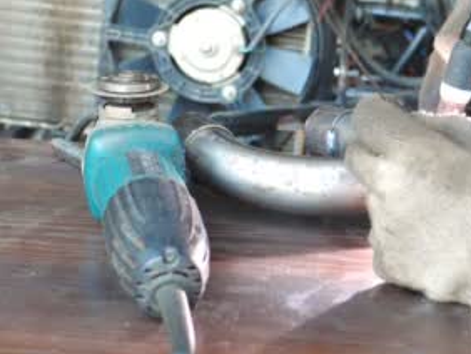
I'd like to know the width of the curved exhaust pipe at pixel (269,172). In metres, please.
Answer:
0.05
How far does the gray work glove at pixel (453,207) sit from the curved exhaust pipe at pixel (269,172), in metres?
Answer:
0.20
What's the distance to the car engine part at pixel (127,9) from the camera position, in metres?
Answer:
2.47
